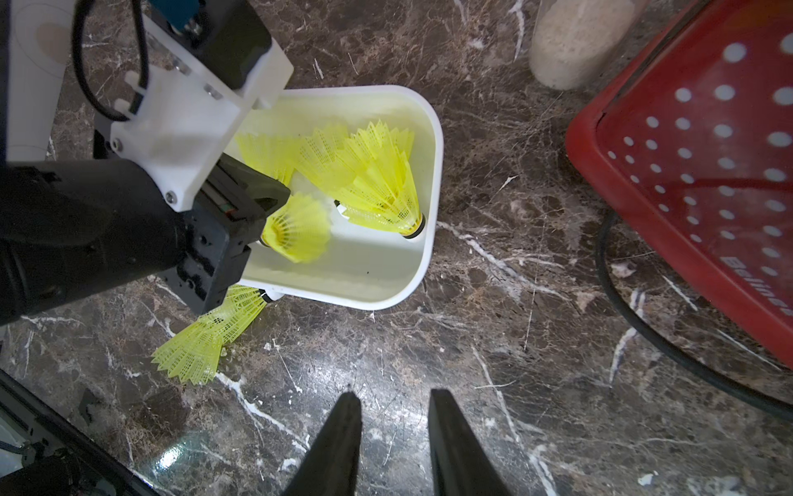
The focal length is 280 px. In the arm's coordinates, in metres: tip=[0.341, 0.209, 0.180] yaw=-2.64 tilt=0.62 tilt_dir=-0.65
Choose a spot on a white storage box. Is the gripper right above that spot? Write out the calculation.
White storage box: pixel (370, 269)
Going straight down, the gripper lands at: (447, 323)
Offset right in the picture ≈ -0.075 m
Offset up in the picture ≈ 0.046 m
Picture right, in the arm's axes = (cos(yaw), sin(yaw)) = (cos(-2.64), sin(-2.64)) = (-0.877, -0.481)
Picture up, in the arm's axes = (-sin(yaw), cos(yaw)) = (0.481, -0.877)
Move = offset right × picture right + offset up × picture up = -0.075 × (-0.877, -0.481) + 0.046 × (0.481, -0.877) = (0.088, -0.004) m
Goal = tip + move = (0.341, 0.209) + (0.088, -0.004) = (0.429, 0.205) m
Distance to move = √(0.088² + (-0.004)²) = 0.088 m
Lined up (within 0.02 m)? 0.088 ≥ 0.02, so no
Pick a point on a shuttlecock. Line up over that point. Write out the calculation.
Shuttlecock: pixel (295, 234)
Going straight down, the gripper lands at: (447, 323)
Offset right in the picture ≈ -0.148 m
Offset up in the picture ≈ 0.078 m
Picture right, in the arm's axes = (cos(yaw), sin(yaw)) = (cos(-2.64), sin(-2.64)) = (-0.877, -0.481)
Picture up, in the arm's axes = (-sin(yaw), cos(yaw)) = (0.481, -0.877)
Move = offset right × picture right + offset up × picture up = -0.148 × (-0.877, -0.481) + 0.078 × (0.481, -0.877) = (0.167, 0.003) m
Goal = tip + move = (0.341, 0.209) + (0.167, 0.003) = (0.508, 0.212) m
Distance to move = √(0.167² + 0.003²) = 0.167 m
Lined up before the move (within 0.02 m)? 0.167 ≥ 0.02, so no
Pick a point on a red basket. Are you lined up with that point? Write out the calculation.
Red basket: pixel (681, 141)
Going straight down, the gripper lands at: (447, 323)
Offset right in the picture ≈ 0.125 m
Offset up in the picture ≈ 0.103 m
Picture right, in the arm's axes = (cos(yaw), sin(yaw)) = (cos(-2.64), sin(-2.64)) = (-0.877, -0.481)
Picture up, in the arm's axes = (-sin(yaw), cos(yaw)) = (0.481, -0.877)
Move = offset right × picture right + offset up × picture up = 0.125 × (-0.877, -0.481) + 0.103 × (0.481, -0.877) = (-0.060, -0.150) m
Goal = tip + move = (0.341, 0.209) + (-0.060, -0.150) = (0.281, 0.059) m
Distance to move = √((-0.060)² + (-0.150)²) = 0.162 m
Lined up (within 0.02 m)? 0.162 ≥ 0.02, so no
